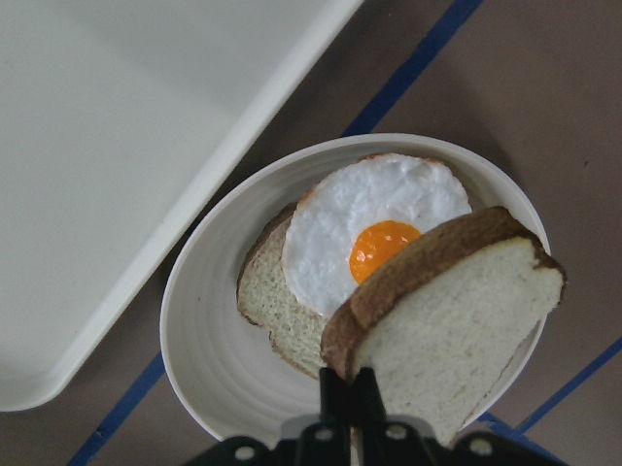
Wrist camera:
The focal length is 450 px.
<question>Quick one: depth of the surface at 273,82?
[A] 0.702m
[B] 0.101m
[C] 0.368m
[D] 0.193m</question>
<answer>[D]</answer>
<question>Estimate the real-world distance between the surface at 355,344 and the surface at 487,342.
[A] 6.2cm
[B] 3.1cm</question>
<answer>[A]</answer>
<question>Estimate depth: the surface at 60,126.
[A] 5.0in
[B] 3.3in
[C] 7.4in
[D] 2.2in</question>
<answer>[C]</answer>
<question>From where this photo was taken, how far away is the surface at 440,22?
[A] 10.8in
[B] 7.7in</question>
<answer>[B]</answer>
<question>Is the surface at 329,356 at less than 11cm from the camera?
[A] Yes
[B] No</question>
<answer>[B]</answer>
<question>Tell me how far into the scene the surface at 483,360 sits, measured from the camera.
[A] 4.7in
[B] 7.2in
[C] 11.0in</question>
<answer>[B]</answer>
